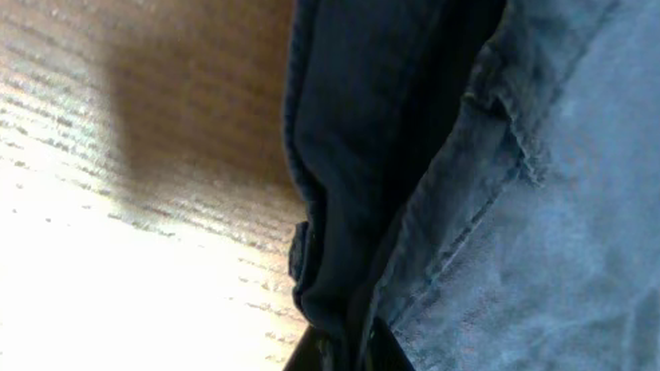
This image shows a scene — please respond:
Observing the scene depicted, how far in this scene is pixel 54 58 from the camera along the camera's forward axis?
0.299ft

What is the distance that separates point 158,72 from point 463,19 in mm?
76

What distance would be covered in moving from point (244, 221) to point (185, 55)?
4.3cm

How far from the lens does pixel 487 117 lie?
0.394 feet

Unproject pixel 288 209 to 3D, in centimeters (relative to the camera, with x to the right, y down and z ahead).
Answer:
(-1.1, 0.6, 11.7)

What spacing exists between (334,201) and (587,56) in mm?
86

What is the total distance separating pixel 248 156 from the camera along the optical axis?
109 millimetres

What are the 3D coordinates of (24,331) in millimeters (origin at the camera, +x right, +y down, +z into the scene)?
(-74, 35, 107)

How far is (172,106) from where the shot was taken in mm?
101

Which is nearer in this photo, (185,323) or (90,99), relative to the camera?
(90,99)

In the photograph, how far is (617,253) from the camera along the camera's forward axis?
143mm

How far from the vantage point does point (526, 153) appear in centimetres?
12.4

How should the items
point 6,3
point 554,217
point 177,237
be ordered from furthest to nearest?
1. point 554,217
2. point 177,237
3. point 6,3

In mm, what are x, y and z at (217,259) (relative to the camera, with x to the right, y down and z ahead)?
(-30, 19, 116)

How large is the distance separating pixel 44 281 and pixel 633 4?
0.173 m

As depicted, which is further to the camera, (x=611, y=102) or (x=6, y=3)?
(x=611, y=102)

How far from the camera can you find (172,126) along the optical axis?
0.335ft

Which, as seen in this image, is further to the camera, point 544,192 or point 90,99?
point 544,192

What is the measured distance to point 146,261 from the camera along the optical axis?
111 millimetres

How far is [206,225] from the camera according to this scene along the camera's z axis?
0.368 ft

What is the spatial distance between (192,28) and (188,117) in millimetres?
20

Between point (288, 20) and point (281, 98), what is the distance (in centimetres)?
1.8

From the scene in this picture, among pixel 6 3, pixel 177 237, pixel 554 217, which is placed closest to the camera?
pixel 6 3
